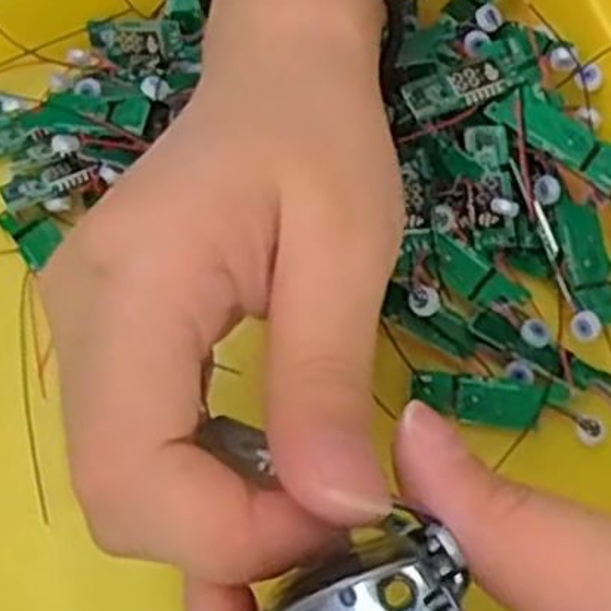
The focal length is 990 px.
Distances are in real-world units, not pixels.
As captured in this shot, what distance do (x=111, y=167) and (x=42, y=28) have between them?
6.0cm

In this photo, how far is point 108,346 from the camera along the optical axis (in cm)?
14.8

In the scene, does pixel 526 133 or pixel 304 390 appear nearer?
pixel 304 390

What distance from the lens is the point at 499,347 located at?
0.922 ft

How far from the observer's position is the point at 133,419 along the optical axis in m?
0.15

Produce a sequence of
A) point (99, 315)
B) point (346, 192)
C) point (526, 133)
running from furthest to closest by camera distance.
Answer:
point (526, 133)
point (346, 192)
point (99, 315)

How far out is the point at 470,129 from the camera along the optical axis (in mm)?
283

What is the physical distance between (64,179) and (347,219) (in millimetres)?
141

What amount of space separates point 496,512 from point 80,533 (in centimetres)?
13.8

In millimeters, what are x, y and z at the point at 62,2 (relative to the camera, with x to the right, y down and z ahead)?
(-77, -95, 302)

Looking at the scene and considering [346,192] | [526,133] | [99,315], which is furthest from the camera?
[526,133]

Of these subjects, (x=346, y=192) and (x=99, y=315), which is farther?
(x=346, y=192)

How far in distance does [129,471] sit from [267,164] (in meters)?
0.06

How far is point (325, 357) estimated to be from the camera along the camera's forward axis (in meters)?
0.16

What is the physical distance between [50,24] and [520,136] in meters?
0.15

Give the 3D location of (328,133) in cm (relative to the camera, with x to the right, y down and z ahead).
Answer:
(0.4, -3.2, 18.4)

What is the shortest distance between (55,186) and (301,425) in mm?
162

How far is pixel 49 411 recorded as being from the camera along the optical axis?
0.910ft

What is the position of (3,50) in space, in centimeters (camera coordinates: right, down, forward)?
(-9.7, -8.1, 30.8)

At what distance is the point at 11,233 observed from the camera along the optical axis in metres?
0.29

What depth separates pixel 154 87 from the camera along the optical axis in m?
0.28

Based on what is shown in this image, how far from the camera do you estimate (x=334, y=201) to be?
0.18 m
